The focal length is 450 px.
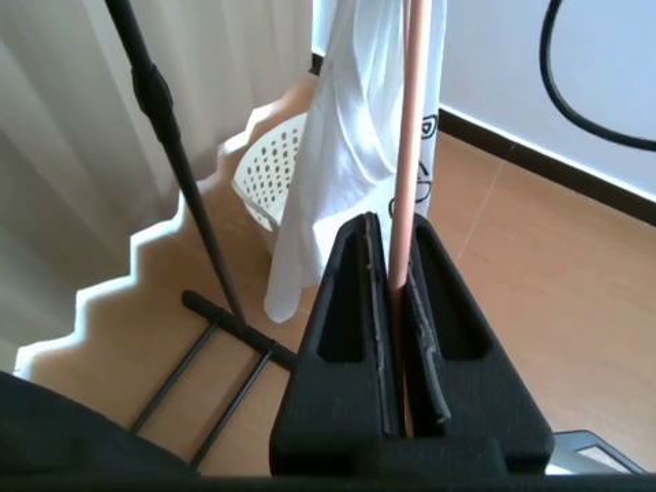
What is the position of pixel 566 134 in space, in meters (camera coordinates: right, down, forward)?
(0.695, -0.324, 1.239)

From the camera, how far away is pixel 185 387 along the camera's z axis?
3.425 feet

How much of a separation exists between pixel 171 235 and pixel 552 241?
110.0 cm

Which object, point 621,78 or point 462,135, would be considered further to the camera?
point 462,135

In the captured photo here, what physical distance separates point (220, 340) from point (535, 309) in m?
0.822

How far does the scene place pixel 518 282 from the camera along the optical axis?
3.922 ft

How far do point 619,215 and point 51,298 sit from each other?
1.564m

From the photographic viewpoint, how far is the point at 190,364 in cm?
107.2

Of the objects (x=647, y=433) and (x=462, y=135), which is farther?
(x=462, y=135)

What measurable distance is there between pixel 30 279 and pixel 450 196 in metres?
1.103

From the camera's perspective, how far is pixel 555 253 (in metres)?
1.241

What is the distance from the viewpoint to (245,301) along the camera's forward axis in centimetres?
115.7

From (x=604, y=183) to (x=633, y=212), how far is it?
0.135 m

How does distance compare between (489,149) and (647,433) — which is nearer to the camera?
(647,433)

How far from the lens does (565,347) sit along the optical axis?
1.095m

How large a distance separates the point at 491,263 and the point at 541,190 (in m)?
0.339

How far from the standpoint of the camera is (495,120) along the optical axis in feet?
4.378

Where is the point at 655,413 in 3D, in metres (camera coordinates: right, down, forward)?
(0.786, 0.402, 1.005)

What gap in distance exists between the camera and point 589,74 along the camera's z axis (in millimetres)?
1079

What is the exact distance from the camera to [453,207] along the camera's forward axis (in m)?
1.335

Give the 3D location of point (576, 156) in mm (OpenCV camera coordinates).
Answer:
(745, -268, 1276)
